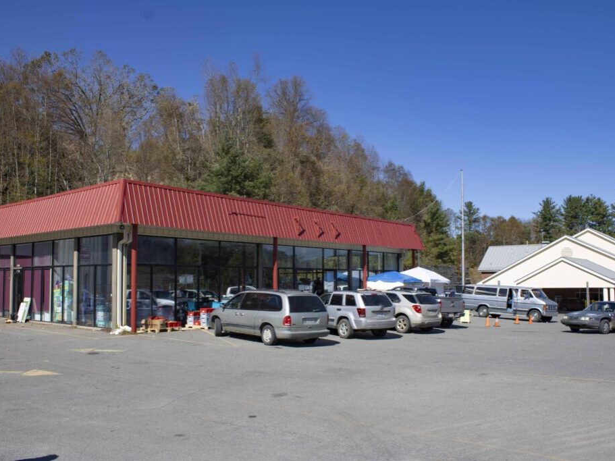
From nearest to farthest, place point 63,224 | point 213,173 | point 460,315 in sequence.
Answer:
point 63,224, point 460,315, point 213,173

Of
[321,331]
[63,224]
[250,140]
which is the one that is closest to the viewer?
[321,331]

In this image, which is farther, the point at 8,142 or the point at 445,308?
the point at 8,142

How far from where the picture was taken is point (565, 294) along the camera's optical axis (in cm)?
4810

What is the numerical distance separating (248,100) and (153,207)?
35557 mm

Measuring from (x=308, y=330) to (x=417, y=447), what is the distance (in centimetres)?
1027

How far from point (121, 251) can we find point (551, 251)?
3989cm

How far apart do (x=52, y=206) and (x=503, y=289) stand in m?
24.9

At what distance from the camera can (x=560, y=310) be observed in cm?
4566

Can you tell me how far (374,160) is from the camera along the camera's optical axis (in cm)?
7464

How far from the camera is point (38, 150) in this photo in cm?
4849

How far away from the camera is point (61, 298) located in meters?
24.2

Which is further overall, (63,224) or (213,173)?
(213,173)

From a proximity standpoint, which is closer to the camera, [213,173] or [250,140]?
[213,173]

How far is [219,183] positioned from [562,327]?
86.5 feet

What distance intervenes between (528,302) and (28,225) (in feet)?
87.1

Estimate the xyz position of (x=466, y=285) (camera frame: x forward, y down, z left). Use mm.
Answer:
(35300, 3490, -10002)

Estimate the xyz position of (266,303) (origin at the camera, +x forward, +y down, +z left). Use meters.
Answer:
(17.64, 2.30, 1.28)

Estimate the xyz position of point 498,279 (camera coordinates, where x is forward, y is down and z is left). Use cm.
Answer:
(4922, 427, -1679)

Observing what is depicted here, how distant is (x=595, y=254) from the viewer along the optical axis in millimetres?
47389

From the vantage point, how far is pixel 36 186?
47.2 meters

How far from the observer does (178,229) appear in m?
22.2

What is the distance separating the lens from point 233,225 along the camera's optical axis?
78.8ft
